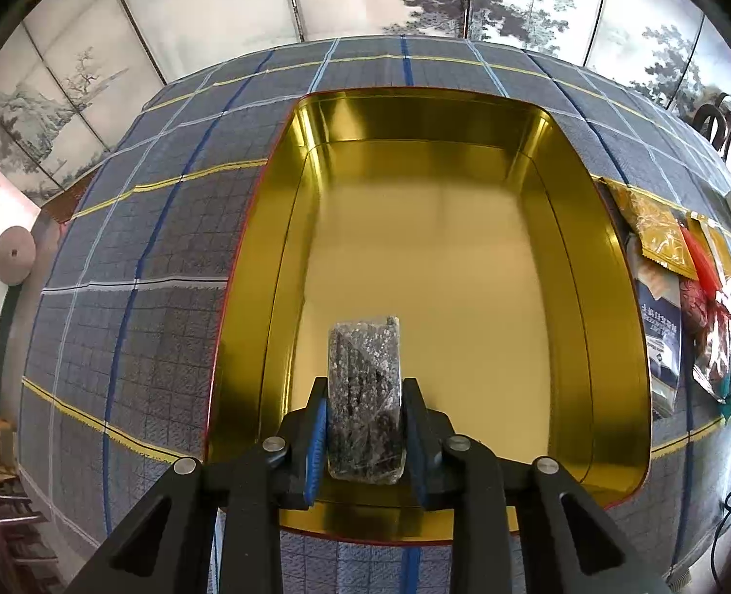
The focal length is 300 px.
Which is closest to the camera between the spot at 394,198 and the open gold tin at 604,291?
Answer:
The open gold tin at 604,291.
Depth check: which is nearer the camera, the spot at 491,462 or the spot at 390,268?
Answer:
The spot at 491,462.
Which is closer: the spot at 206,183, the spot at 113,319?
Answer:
The spot at 113,319.
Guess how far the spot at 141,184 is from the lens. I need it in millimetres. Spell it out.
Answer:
Two hundred thirty-two millimetres.
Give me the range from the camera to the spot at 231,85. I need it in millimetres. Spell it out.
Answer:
Three hundred three millimetres.
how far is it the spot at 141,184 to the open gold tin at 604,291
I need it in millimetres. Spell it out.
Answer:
Three hundred ninety-four millimetres.
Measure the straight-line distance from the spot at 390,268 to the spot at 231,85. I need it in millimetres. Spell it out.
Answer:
Three hundred sixty-five millimetres.
